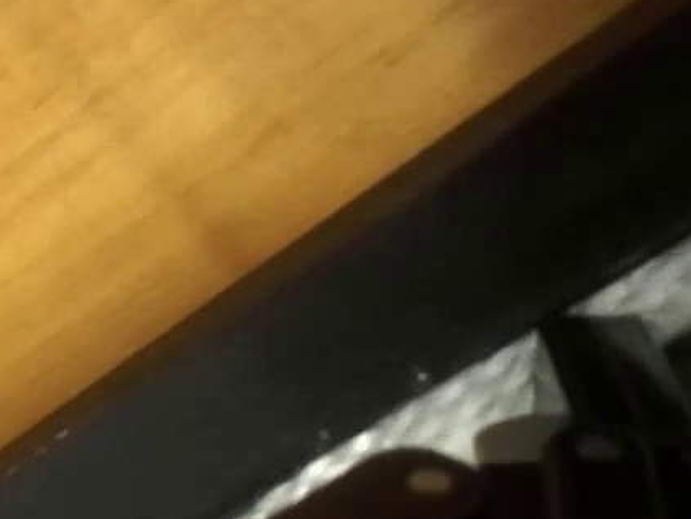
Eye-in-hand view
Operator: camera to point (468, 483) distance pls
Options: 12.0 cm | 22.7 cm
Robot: 12.0 cm
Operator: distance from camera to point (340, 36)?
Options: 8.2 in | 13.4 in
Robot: 8.2 in
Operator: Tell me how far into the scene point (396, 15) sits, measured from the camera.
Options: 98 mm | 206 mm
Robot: 206 mm
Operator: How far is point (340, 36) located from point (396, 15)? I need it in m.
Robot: 0.011 m
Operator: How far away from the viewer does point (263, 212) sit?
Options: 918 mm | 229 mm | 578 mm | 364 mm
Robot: 229 mm
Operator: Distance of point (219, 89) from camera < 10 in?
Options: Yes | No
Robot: Yes
